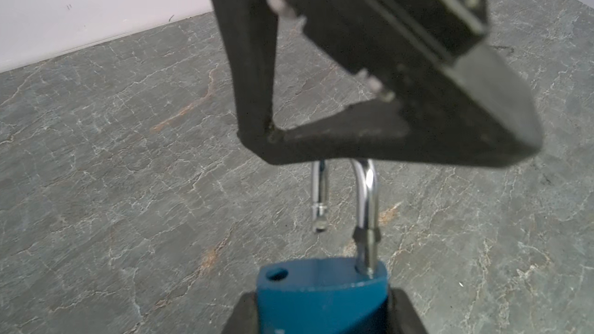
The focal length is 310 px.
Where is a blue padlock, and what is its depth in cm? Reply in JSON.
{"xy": [321, 297], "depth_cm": 8.3}
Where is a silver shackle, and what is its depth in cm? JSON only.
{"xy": [368, 235], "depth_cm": 8.9}
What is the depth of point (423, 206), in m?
0.311
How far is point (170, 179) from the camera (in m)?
0.325
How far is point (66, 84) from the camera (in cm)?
40.7
